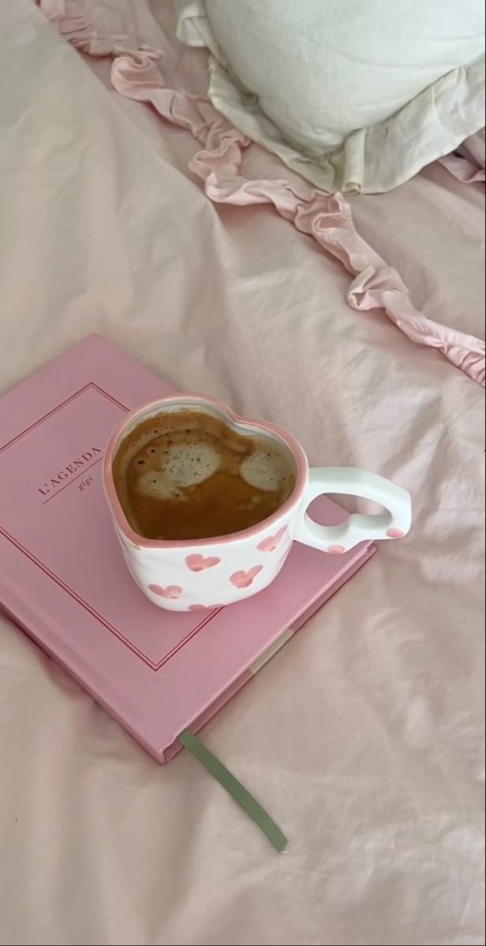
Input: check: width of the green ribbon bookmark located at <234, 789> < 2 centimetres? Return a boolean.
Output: true
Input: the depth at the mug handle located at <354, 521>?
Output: 62.6 centimetres
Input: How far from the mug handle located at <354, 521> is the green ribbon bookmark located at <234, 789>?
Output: 14.0 centimetres
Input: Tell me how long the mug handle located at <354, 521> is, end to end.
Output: 5.2 centimetres
